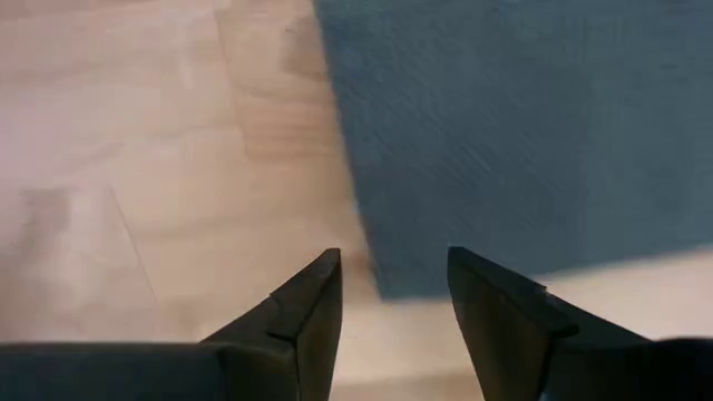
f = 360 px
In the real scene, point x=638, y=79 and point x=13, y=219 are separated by 198 mm, point to point.
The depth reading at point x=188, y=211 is 116 mm.
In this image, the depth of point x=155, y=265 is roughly 124 mm.
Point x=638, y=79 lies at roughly 104 mm from the camera.
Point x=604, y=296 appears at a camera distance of 134 mm.
